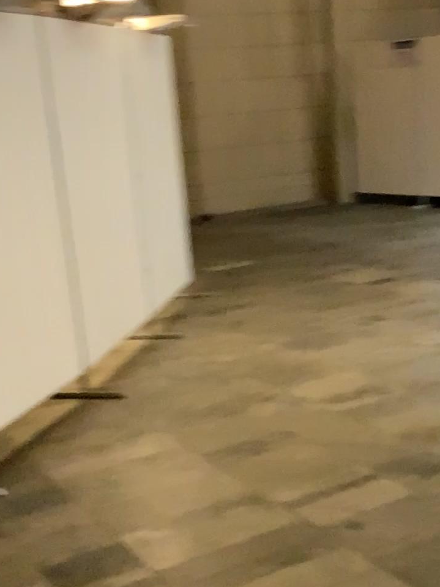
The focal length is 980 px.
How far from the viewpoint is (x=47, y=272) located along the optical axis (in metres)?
4.86

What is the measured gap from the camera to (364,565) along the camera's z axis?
313 centimetres

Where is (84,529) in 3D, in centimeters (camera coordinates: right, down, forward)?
(-50, 87, 363)

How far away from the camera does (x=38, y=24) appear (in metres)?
4.78

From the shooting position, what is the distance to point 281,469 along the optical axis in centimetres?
399

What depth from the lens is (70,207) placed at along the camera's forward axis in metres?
5.07

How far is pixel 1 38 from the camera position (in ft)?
14.7

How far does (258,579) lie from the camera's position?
10.2ft

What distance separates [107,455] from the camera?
4.33 meters

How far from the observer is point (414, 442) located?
4.14 metres
